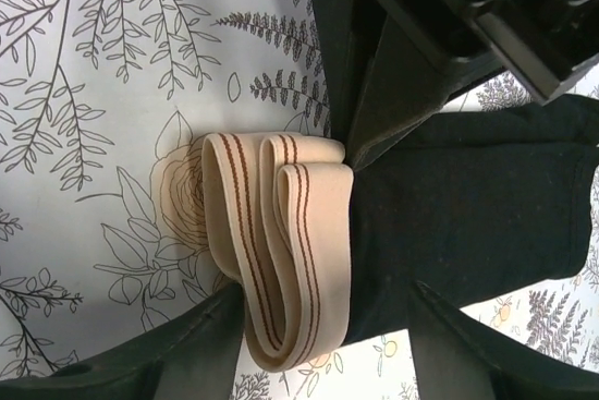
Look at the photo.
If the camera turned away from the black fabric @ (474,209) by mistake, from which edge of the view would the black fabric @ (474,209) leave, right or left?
Right
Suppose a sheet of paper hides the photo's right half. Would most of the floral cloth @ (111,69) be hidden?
No
